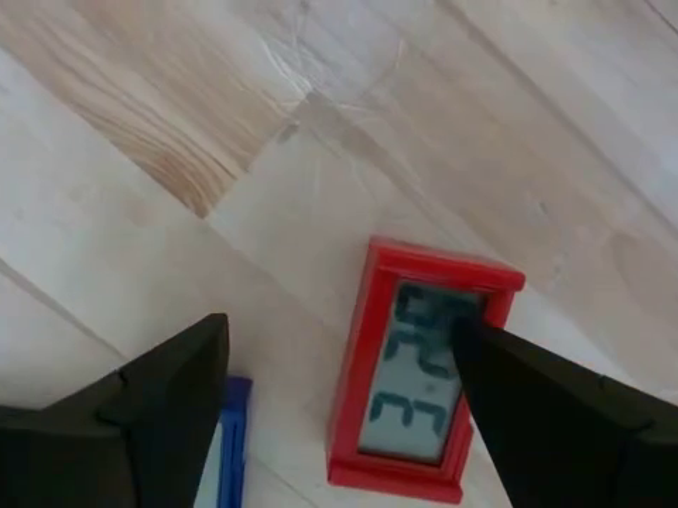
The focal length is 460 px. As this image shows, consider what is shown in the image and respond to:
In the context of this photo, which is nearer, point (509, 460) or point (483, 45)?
point (509, 460)

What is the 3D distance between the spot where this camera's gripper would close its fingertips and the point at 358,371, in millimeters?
11

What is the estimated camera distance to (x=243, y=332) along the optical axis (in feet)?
0.404

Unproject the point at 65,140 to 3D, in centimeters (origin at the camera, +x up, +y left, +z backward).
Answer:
(2.9, 6.9, -11.0)

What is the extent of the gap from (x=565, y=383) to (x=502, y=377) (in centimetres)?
1.5

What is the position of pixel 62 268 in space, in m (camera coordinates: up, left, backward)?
(-0.004, 0.074, -0.116)

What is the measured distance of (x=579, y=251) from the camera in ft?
0.410

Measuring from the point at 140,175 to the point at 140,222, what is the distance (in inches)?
0.47

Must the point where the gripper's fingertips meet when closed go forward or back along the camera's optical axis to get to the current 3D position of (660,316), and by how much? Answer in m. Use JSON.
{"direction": "forward", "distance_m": 0.020}

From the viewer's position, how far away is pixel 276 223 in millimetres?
118

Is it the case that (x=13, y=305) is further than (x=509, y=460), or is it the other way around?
(x=13, y=305)

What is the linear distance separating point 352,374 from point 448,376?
0.081 feet

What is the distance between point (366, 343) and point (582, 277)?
0.061 metres

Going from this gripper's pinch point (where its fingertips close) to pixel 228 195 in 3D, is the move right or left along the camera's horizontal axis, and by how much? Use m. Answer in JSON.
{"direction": "left", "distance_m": 0.030}

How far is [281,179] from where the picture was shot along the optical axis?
11.6 cm

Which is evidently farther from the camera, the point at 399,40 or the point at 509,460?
the point at 399,40

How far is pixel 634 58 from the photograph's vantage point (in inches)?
4.57

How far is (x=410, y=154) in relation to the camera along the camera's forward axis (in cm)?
11.7

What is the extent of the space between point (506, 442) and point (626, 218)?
0.072 metres

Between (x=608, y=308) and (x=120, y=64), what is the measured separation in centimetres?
14.1

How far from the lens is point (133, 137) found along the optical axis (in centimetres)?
11.1

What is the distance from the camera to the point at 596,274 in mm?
126

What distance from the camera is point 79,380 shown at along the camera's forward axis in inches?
4.83

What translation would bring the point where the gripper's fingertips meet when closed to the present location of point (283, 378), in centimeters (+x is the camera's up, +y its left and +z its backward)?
(-1.6, 1.7, -1.7)

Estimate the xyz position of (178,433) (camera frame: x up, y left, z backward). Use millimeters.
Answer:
(-30, 26, -73)
